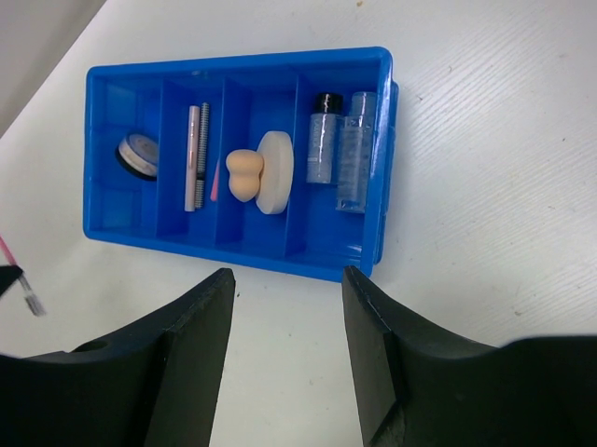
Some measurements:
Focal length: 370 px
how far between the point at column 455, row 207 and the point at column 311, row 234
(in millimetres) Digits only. 151
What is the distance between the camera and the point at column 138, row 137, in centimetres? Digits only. 44.7
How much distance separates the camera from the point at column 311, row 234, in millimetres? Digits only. 408
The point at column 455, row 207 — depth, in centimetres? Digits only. 36.1
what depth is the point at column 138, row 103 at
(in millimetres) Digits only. 466
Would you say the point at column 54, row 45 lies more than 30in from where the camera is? No
